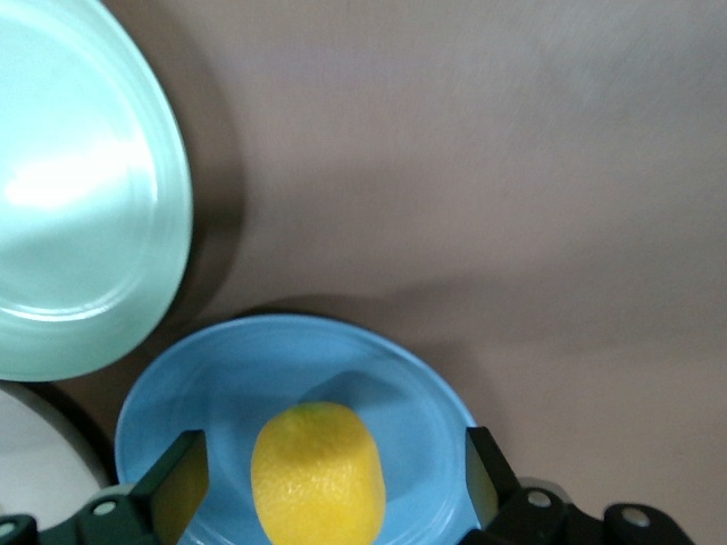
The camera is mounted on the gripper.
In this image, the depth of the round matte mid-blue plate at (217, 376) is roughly 8.9 in.
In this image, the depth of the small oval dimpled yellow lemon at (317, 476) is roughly 7.1 in.
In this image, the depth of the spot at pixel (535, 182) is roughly 7.6 in.
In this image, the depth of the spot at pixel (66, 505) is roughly 10.5 in.
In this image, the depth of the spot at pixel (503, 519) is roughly 3.8 in.
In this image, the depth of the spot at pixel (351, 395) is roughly 8.9 in.
